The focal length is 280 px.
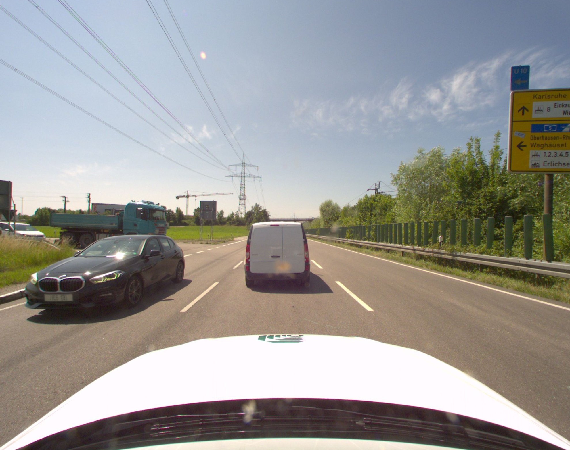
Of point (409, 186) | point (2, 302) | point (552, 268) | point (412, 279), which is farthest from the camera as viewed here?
point (409, 186)

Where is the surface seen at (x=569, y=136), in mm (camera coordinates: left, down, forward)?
(-8473, -2606, 8641)

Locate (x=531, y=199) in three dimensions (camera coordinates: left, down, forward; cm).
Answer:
(-962, -97, 1122)

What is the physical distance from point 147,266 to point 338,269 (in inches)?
269

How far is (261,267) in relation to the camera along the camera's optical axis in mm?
7157

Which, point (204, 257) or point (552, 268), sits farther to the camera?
point (204, 257)

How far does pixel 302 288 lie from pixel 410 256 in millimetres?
9433

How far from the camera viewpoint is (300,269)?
7.22 m

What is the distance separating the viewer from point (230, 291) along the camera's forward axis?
22.9 ft

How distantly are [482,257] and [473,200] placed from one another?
5.87 meters

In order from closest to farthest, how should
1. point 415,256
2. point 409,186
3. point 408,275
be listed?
point 408,275
point 415,256
point 409,186

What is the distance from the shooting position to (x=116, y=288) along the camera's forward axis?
6.10 meters

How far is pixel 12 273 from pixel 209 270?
5.70 metres

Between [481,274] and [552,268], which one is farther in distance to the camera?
[481,274]

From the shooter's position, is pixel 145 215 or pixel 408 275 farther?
pixel 145 215

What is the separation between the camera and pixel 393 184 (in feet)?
66.9

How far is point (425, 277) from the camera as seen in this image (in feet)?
29.2

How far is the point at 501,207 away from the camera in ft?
43.1

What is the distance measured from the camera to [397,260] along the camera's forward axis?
14.3m

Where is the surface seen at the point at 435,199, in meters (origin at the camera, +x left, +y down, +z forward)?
(-9.22, -1.54, 17.50)

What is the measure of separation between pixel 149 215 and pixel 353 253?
13.9 meters

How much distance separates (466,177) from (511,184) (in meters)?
2.51

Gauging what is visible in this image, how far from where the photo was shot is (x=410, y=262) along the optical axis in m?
12.9
